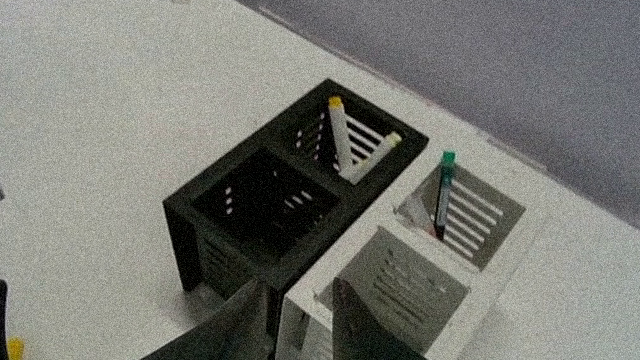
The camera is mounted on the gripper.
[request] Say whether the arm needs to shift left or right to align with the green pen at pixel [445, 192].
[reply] Right
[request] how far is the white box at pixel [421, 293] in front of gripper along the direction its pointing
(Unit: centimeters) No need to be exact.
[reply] 12 centimetres
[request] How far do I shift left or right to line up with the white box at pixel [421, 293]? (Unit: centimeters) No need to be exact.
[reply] Right 8 centimetres
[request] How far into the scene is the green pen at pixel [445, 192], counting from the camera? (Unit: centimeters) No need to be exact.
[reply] 39 centimetres
